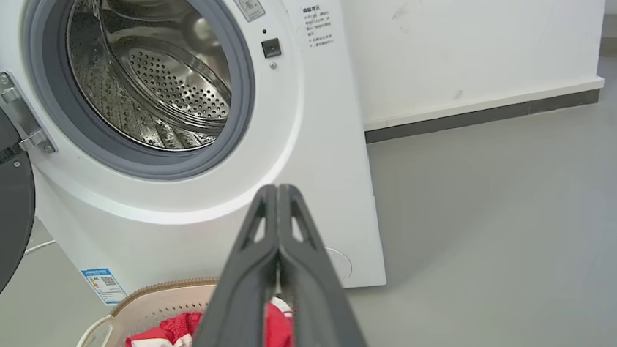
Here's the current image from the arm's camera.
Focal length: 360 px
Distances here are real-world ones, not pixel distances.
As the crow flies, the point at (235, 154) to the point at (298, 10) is 23 cm.
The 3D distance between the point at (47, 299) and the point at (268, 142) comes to 80 cm.
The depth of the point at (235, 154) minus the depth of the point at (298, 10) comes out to 13 cm.
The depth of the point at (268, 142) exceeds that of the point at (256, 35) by 8 cm.
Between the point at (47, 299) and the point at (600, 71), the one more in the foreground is the point at (47, 299).
